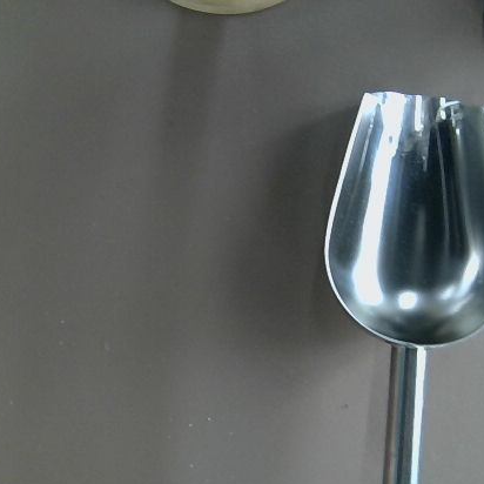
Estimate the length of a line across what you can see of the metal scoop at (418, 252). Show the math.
Actual size ≈ 21.2 cm
Edge pixels: (418, 95), (418, 483)
Apparent size = 483 - 95 = 388 px
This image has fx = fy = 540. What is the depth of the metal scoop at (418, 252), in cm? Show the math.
Distance from the camera = focal length · actual size / apparent size = 540 · 21.2 / 388 = 29.5 cm
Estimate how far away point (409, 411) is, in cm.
27.0
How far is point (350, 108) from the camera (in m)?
0.317
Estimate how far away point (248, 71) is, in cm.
31.4
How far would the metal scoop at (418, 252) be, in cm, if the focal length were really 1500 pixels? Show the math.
Distance from the camera = focal length · actual size / apparent size = 1500 · 21.2 / 388 = 82.0 cm
